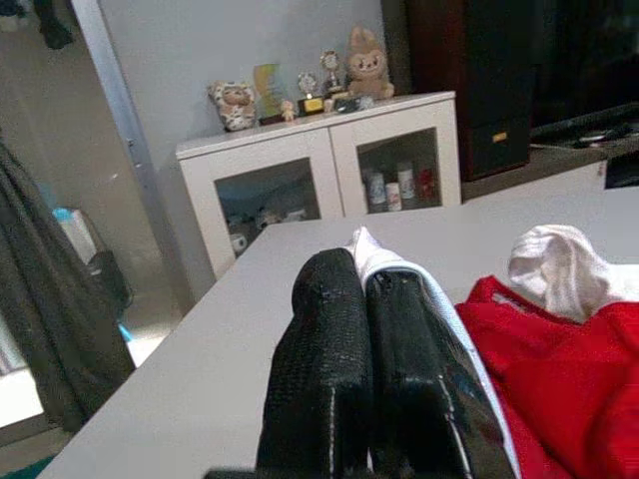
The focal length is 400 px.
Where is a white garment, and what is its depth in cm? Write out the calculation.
Pixel: (555, 264)
Edge pixels: (552, 312), (591, 247)
Size in pixels = √((591 - 552)² + (312 - 247)²) = 76 px
True size ≈ 6.8 cm
Depth = focal length × true size / size in pixels = 400 × 6.8 / 76 = 35.8 cm
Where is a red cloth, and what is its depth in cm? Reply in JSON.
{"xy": [564, 376], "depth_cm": 24.8}
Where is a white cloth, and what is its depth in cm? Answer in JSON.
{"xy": [371, 258], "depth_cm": 9.0}
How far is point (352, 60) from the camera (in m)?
1.317
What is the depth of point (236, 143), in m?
0.968
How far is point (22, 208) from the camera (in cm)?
106.8
